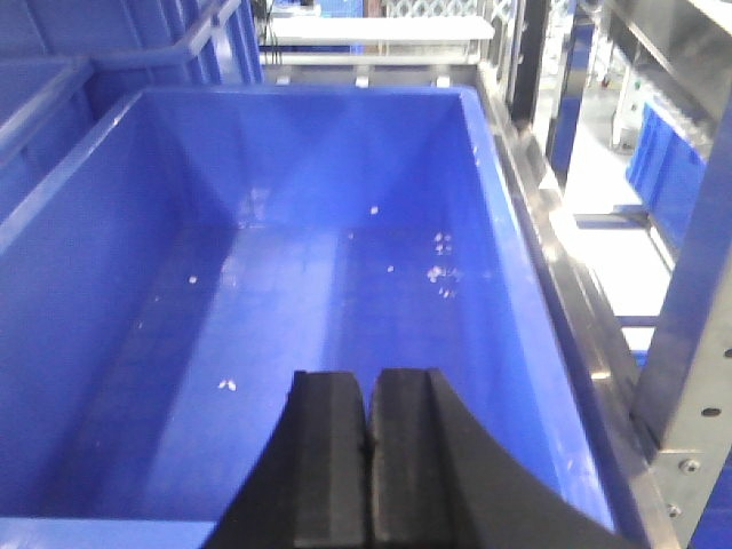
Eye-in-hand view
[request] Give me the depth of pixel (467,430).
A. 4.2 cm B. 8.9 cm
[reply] B
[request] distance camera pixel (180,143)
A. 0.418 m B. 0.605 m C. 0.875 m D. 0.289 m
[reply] B
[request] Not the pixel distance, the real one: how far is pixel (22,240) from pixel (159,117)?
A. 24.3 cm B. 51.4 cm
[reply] A
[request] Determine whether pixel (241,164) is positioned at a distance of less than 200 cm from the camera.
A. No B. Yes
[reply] B
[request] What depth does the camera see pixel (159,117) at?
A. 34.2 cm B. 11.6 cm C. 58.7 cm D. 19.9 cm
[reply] C
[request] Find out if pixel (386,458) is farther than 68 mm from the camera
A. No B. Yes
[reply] B
